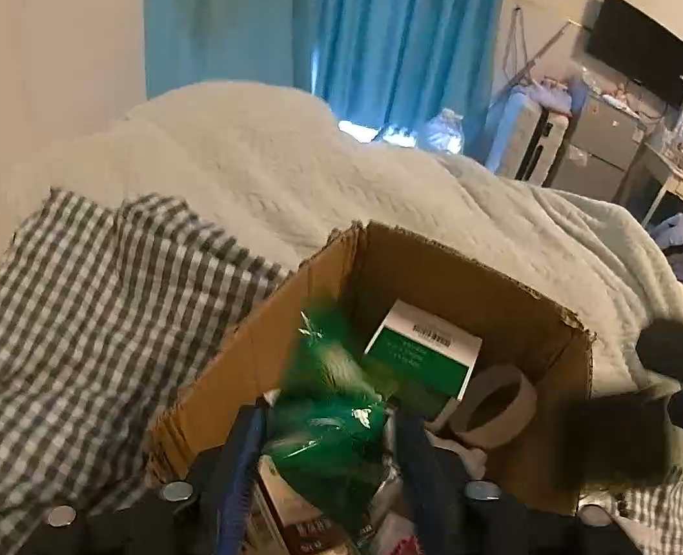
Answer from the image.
Work out how far point x=244, y=381 is from the camera's viewpoint. A rough figure will do.
=> Approx. 252 mm.
How far away does point x=538, y=547 sit from the point where this was shot? A rough figure will do.
=> Approx. 57 mm.
Please tell me the depth of point x=317, y=264 as seen from the camera. A rough figure will do.
=> Approx. 298 mm.
Which is the closer of the two, point x=625, y=89 or point x=478, y=464?
=> Point x=478, y=464.
